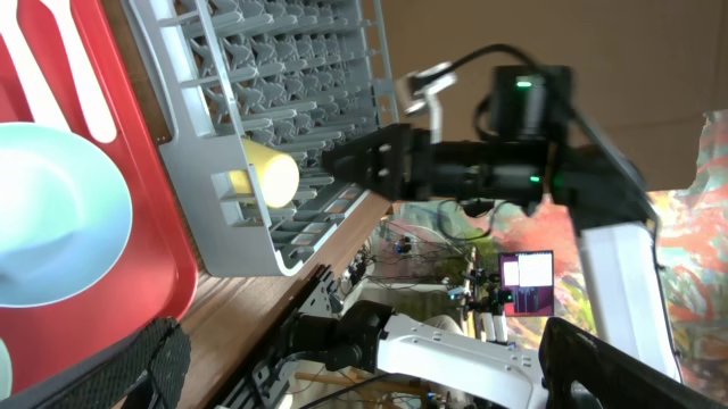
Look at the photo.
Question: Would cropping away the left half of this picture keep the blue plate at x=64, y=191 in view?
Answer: No.

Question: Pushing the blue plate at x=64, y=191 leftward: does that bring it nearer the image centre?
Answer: No.

